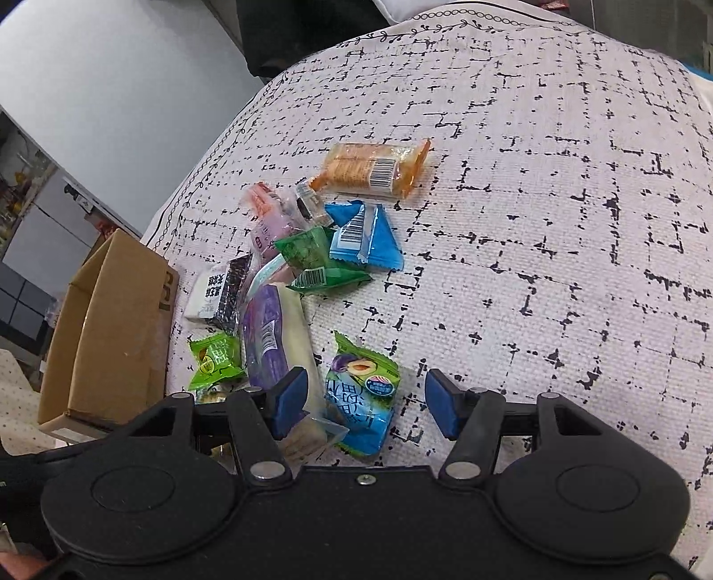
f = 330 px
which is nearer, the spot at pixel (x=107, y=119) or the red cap The camera can't see the red cap from here.
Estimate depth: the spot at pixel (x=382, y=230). 19.8 centimeters.
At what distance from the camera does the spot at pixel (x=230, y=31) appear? 103.5 centimeters.
